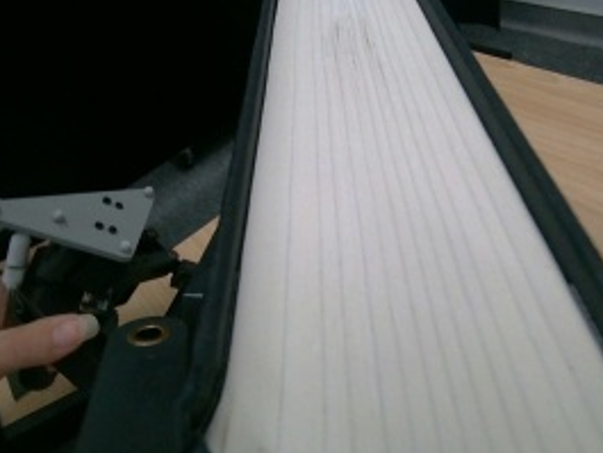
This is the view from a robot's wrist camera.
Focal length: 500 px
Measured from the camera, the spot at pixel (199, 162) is 64.5 inches away.
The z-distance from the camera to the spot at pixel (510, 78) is 18.6 inches.
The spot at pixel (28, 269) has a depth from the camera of 10.7 inches.
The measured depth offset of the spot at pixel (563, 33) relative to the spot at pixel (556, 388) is 57.5 inches.
